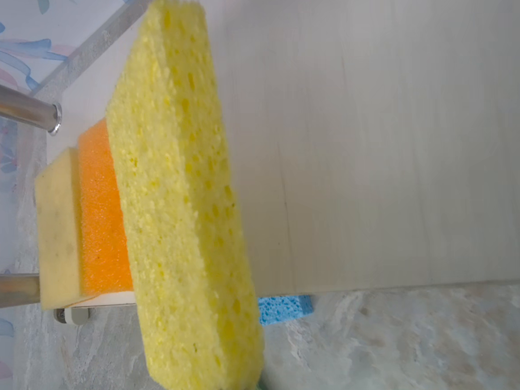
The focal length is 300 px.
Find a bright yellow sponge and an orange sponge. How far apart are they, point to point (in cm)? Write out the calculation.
Bright yellow sponge: at (202, 336), depth ≈ 9.2 cm
Orange sponge: at (104, 261), depth ≈ 20.5 cm
Gap across the image ≈ 7.9 cm
Depth gap = 20.5 - 9.2 = 11.3 cm
Distance = sqrt(gap across the image^2 + depth gap^2) = sqrt(7.9^2 + 11.3^2) = 13.8 cm
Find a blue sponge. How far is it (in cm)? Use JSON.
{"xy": [280, 308], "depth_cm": 20.0}
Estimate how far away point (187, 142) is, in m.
0.09
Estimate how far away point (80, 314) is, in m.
0.37
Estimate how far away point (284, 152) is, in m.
0.15
